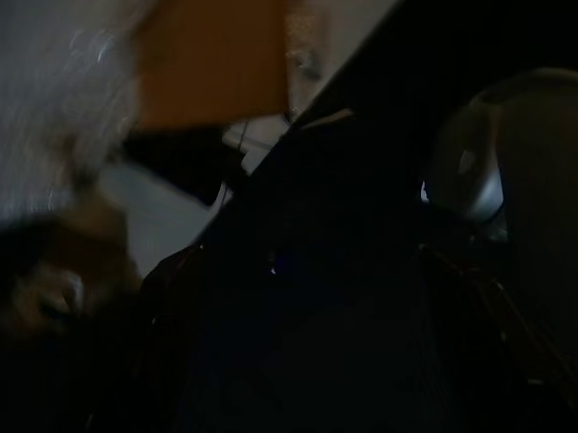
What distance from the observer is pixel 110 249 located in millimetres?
815

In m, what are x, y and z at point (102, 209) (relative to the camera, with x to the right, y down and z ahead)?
(-0.397, -0.014, 0.842)

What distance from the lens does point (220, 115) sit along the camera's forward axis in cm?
41.5

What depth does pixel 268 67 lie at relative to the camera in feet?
1.58

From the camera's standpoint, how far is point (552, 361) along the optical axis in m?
0.07

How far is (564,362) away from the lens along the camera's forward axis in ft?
0.21

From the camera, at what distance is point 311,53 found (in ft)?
1.89

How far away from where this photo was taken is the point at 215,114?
40.8cm

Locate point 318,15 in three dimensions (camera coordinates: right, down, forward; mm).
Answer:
(43, -295, 577)

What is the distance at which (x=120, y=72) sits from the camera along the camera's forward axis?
0.28 metres

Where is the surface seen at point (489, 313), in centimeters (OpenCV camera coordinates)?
(3.8, 1.8, 7.4)

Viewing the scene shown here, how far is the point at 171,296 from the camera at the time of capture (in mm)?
82
